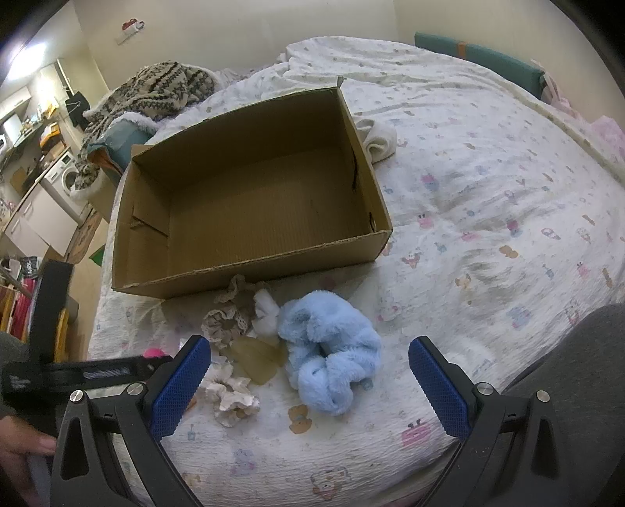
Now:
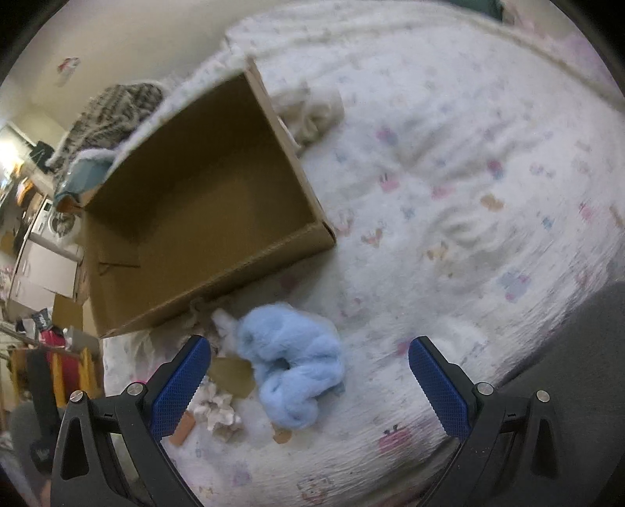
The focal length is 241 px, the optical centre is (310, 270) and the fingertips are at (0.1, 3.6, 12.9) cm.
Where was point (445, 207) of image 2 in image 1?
[471, 248]
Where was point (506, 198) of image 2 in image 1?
[520, 250]
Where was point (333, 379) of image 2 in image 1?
[372, 369]
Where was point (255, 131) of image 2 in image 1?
[321, 144]
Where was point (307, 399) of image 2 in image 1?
[350, 383]
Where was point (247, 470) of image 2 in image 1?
[251, 460]
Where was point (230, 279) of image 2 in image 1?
[279, 264]
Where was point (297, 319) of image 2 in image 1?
[350, 309]
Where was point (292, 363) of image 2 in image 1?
[336, 349]
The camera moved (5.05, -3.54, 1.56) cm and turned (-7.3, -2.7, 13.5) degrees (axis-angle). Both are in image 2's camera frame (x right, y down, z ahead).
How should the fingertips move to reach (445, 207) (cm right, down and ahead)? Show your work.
In image 1: (471, 248)
Lens distortion: too large to triangulate
Depth ≈ 18.7 cm
Right of the camera ≈ 12.1 cm
Down from the camera ≈ -5.7 cm
From the fingertips = (right, down, depth) − fingertips = (12.1, -5.7, 18.7) − (0.1, 3.6, 12.9) = (12.0, -9.3, 5.8) cm
Between the fingers? no
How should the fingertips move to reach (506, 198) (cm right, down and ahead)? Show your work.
In image 1: (520, 250)
Lens distortion: too large to triangulate
Depth ≈ 16.1 cm
Right of the camera ≈ 18.2 cm
Down from the camera ≈ -6.7 cm
From the fingertips = (right, down, depth) − fingertips = (18.2, -6.7, 16.1) − (0.1, 3.6, 12.9) = (18.1, -10.3, 3.2) cm
Between the fingers? no
